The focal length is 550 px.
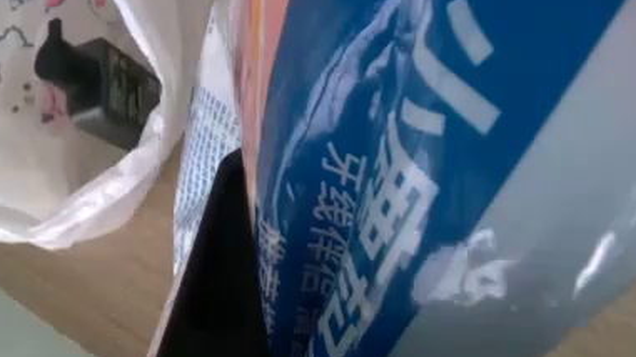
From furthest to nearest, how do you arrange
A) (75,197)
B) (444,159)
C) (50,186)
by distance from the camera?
(50,186) → (75,197) → (444,159)

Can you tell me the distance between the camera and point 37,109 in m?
0.452

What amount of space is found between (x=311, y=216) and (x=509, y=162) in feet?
0.080

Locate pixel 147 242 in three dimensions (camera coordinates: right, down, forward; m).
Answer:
(-0.140, 0.053, 0.433)

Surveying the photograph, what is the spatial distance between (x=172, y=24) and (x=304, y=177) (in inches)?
12.66

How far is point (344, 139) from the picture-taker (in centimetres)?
6.1

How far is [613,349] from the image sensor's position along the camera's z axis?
334mm

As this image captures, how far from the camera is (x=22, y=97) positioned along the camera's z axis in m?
0.442

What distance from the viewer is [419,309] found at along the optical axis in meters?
0.057

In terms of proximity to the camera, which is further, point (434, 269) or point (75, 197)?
point (75, 197)

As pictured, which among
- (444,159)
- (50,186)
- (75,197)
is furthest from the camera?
(50,186)

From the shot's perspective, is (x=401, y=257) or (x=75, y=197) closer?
(x=401, y=257)

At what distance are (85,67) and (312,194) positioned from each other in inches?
14.17

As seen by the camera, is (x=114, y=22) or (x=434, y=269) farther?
(x=114, y=22)

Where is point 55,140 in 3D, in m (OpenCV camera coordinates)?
(-0.232, -0.034, 0.459)

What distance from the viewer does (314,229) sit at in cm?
6.7

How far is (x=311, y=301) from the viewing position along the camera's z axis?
7.2 centimetres

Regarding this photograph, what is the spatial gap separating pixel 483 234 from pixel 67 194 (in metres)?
0.464

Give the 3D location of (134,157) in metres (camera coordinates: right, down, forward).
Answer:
(-0.117, -0.013, 0.336)

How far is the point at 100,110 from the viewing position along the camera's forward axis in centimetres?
38.0

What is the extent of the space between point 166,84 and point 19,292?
26.5cm

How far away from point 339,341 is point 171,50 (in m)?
0.312

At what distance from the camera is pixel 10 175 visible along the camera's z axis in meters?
0.412
